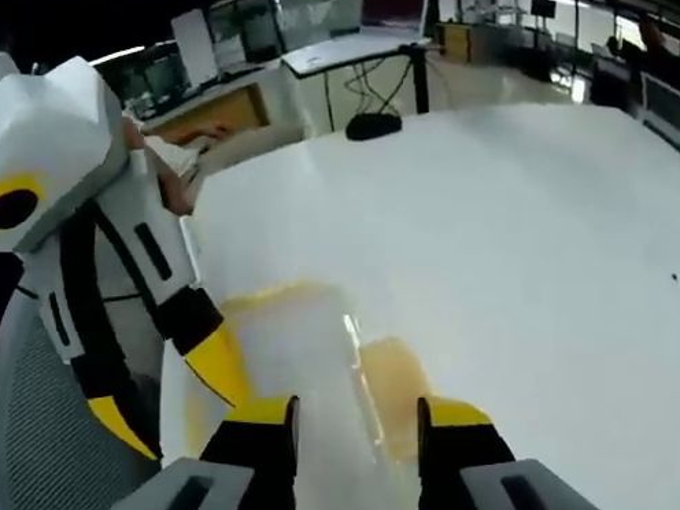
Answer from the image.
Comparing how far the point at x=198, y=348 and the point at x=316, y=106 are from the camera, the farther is the point at x=316, y=106.
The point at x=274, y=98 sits 1.72 m from the camera.
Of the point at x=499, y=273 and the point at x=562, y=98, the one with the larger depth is the point at x=562, y=98.
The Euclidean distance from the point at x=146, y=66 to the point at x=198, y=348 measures 4.10 m.
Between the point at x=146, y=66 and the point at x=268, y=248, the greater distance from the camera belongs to the point at x=146, y=66.
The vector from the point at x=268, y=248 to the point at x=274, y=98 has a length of 1.78 m.
